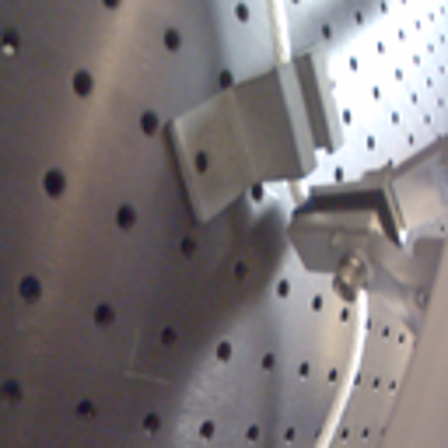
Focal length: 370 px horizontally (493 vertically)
Sanity check: how long is the small metal bracket at (271, 127) really? [centimetres] Just the number. 5.6
I'd like the distance from the camera to the small metal bracket at (271, 127). [centimetres] Just the number. 12.6
